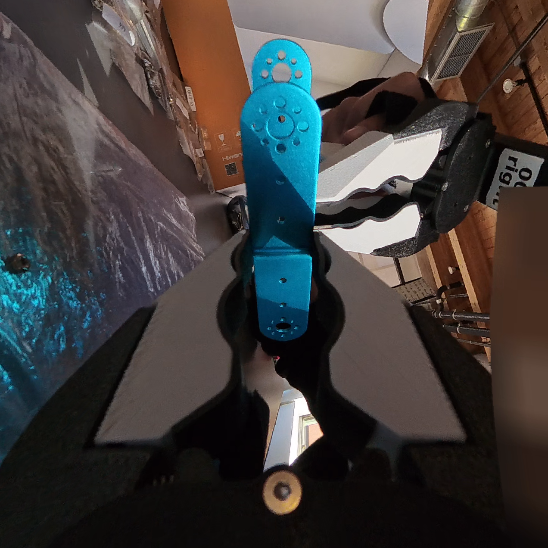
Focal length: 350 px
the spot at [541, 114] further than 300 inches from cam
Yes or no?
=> no
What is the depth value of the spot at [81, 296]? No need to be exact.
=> Roughly 0.14 meters from the viewpoint.
